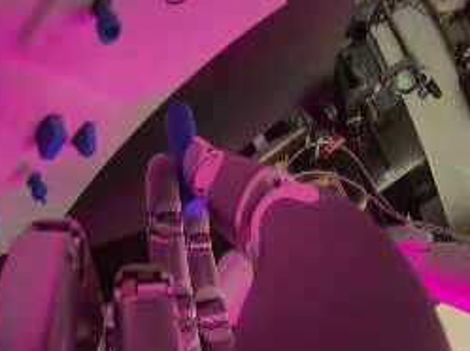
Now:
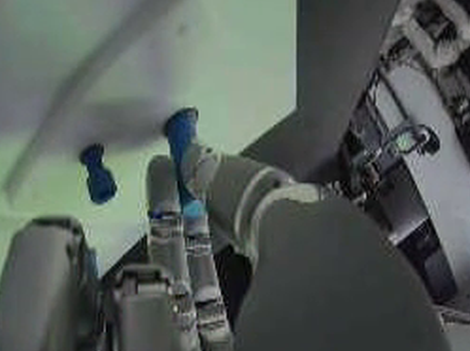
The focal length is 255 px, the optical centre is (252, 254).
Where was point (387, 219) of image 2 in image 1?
[384, 158]
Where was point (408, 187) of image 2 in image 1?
[406, 129]
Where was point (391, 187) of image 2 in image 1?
[389, 126]
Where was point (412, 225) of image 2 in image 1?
[409, 166]
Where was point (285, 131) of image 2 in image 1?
[279, 27]
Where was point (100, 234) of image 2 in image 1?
[101, 109]
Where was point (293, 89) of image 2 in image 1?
out of view
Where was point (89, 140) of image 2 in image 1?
out of view
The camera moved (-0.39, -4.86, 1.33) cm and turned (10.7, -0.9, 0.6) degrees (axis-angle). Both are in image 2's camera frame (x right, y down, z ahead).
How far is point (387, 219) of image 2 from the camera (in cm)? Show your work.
Same point in image 1: (384, 158)
Lens distortion: too large to triangulate
Depth by eye ≈ 117.6 cm
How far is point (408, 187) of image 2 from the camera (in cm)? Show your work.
Same point in image 1: (406, 129)
Lens distortion: too large to triangulate
Depth by eye ≈ 121.1 cm
